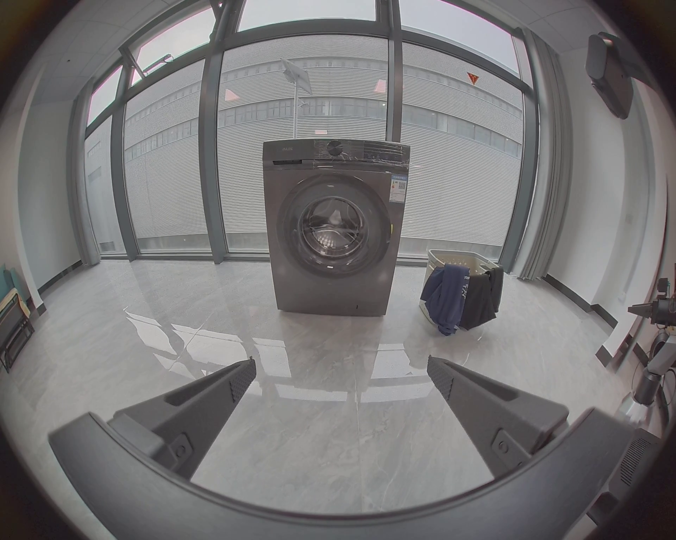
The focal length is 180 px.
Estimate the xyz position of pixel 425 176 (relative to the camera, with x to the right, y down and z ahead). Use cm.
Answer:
(73.1, -78.3, 134.4)

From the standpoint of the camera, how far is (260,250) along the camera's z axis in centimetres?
162.6

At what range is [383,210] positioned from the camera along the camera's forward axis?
717mm

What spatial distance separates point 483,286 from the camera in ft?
2.482

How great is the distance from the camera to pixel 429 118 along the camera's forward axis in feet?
3.678

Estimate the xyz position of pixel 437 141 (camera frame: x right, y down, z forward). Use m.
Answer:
(0.820, -1.061, 1.206)

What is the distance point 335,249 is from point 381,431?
71.4cm

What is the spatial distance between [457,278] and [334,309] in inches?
24.34

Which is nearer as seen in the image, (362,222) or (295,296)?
(362,222)

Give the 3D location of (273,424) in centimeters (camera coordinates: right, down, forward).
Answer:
(-20.6, 49.7, 46.0)

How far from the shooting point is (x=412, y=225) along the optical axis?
153.4 centimetres

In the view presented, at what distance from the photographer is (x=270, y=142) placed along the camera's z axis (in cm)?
60.9

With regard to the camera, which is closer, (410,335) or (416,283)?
(410,335)

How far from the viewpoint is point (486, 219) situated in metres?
1.480

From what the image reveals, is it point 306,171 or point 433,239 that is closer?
point 306,171

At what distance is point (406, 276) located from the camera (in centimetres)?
142.2

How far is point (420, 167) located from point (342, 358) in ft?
4.943

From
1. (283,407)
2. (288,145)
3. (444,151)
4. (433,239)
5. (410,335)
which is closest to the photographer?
(283,407)

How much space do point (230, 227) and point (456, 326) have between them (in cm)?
186.7

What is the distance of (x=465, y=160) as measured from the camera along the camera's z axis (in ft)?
4.111

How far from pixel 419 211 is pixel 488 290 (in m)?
0.947

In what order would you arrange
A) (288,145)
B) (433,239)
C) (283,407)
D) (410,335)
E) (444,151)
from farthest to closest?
(433,239) > (444,151) > (410,335) > (288,145) > (283,407)

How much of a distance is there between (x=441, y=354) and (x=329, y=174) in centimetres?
91.7
